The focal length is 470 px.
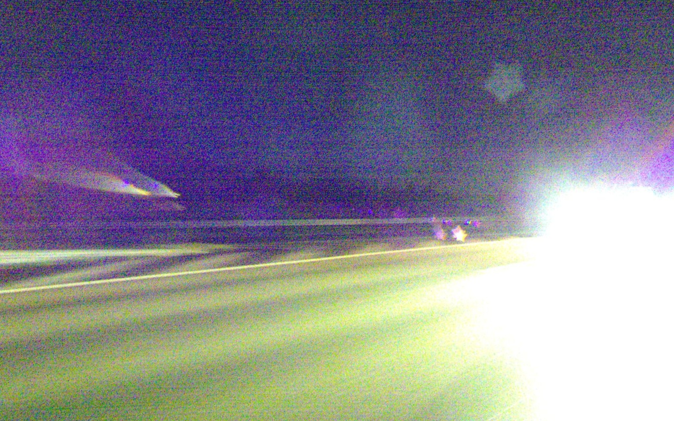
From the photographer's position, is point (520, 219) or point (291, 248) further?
point (520, 219)

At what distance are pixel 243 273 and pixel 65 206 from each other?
16842mm

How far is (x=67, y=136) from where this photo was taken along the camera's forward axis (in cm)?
2389

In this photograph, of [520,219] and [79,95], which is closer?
[79,95]

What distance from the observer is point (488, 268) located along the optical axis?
1111 centimetres

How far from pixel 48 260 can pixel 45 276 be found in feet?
7.55

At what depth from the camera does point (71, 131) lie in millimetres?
23277

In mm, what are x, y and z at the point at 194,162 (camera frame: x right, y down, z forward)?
(-8001, -2573, 25659)

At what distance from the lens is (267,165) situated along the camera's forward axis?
5760 centimetres

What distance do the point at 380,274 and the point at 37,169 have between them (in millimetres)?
19516

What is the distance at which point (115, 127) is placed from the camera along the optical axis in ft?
78.3

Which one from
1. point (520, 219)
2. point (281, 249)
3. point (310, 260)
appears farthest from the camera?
point (520, 219)

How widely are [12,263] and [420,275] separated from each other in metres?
9.46

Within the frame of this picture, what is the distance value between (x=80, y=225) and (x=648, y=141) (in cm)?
7293

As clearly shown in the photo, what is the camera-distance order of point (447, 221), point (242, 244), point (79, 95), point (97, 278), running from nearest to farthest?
1. point (97, 278)
2. point (242, 244)
3. point (79, 95)
4. point (447, 221)

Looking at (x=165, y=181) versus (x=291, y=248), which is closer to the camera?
(x=291, y=248)

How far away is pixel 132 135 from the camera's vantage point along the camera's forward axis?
2387 cm

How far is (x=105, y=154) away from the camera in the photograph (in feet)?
78.3

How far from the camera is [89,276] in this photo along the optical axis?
29.8ft

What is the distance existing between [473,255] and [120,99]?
1878 cm

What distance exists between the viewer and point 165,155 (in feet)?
80.8

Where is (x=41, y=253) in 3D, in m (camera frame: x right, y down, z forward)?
(-7.35, 1.03, 11.11)

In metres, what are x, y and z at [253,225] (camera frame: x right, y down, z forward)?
(-4.38, 0.72, 24.02)
